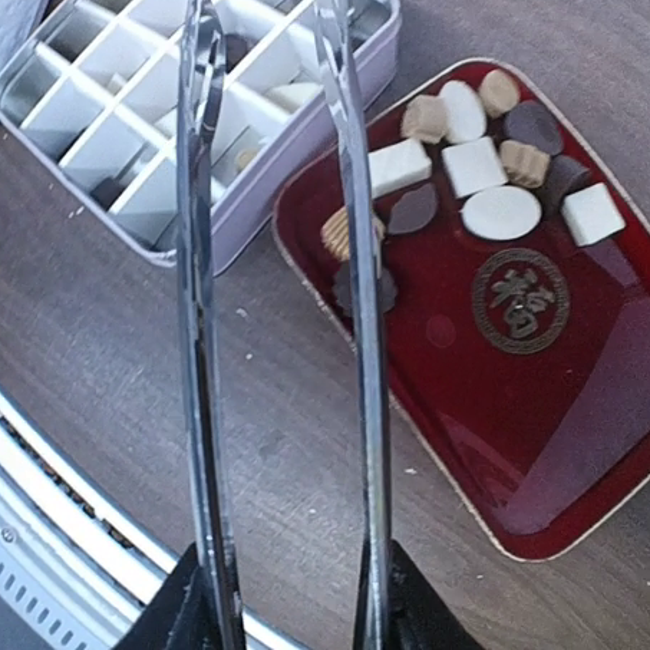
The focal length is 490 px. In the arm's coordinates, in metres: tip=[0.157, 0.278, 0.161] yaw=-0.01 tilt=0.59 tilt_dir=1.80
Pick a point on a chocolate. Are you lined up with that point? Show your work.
Chocolate: at (530, 125)
Where the gripper would land: (340, 454)
Offset right in the image ≈ 0.109 m
Offset up in the image ≈ 0.166 m
Image right, in the arm's axes = (cos(yaw), sin(yaw)) = (cos(-0.01), sin(-0.01)) = (1.000, -0.010)
Image up, in the arm's axes = (-sin(yaw), cos(yaw)) = (0.010, 1.000)
Move = offset right * image right + offset up * image up = 0.109 * (1.000, -0.010) + 0.166 * (0.010, 1.000) = (0.111, 0.165) m
Target = tip + move = (0.157, 0.278) + (0.111, 0.165) = (0.268, 0.443) m
Distance to move = sqrt(0.111^2 + 0.165^2) = 0.199 m
Lined up (within 0.02 m)? 0.199 >= 0.02, so no
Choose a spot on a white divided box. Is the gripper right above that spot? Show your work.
White divided box: at (86, 93)
Where the gripper would land: (340, 454)
Offset right in the image ≈ -0.131 m
Offset up in the image ≈ 0.196 m
Image right, in the arm's axes = (cos(yaw), sin(yaw)) = (cos(-0.01), sin(-0.01)) = (1.000, -0.010)
Image up, in the arm's axes = (-sin(yaw), cos(yaw)) = (0.010, 1.000)
Move = offset right * image right + offset up * image up = -0.131 * (1.000, -0.010) + 0.196 * (0.010, 1.000) = (-0.129, 0.197) m
Target = tip + move = (0.157, 0.278) + (-0.129, 0.197) = (0.028, 0.475) m
Distance to move = sqrt((-0.129)^2 + 0.197^2) = 0.235 m
Lined up (within 0.02 m)? 0.235 >= 0.02, so no
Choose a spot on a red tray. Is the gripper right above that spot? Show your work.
Red tray: at (545, 435)
Where the gripper would land: (340, 454)
Offset right in the image ≈ 0.110 m
Offset up in the image ≈ 0.004 m
Image right, in the arm's axes = (cos(yaw), sin(yaw)) = (cos(-0.01), sin(-0.01)) = (1.000, -0.010)
Image up, in the arm's axes = (-sin(yaw), cos(yaw)) = (0.010, 1.000)
Move = offset right * image right + offset up * image up = 0.110 * (1.000, -0.010) + 0.004 * (0.010, 1.000) = (0.110, 0.003) m
Target = tip + move = (0.157, 0.278) + (0.110, 0.003) = (0.267, 0.281) m
Distance to move = sqrt(0.110^2 + 0.003^2) = 0.110 m
Lined up (within 0.02 m)? 0.110 >= 0.02, so no
